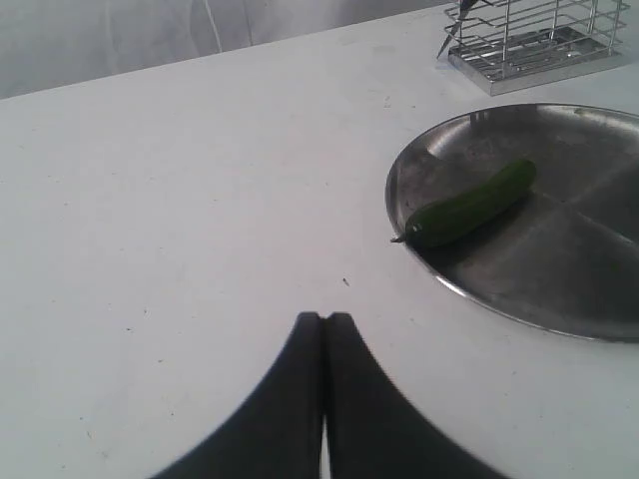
Depth of the round steel plate near (x=560, y=268) from the viewer? I need it in cm. Reply in plain English.
The distance between the camera and the round steel plate near (x=560, y=268) comes out to 30.8cm.

Could you tell me how far apart pixel (x=261, y=204) and the round steel plate near (x=560, y=268) really are? I need it in cm. Reply in plain English.
Going straight from pixel (x=261, y=204) to the round steel plate near (x=560, y=268) covers 21.7cm.

Looking at this photo, what's the depth of the green chilli vegetable near (x=469, y=206)? I need it in cm. Reply in plain English.
The green chilli vegetable near (x=469, y=206) has a depth from the camera of 32.9cm.

What's the range from the camera to pixel (x=349, y=118)? I need it in cm. Reply in plain English.
The depth of pixel (x=349, y=118) is 49.7cm.

Identify the one closer to the camera: pixel (x=261, y=204) or pixel (x=249, y=137). Reply in plain English.
Between pixel (x=261, y=204) and pixel (x=249, y=137), the one that comes first in depth is pixel (x=261, y=204).

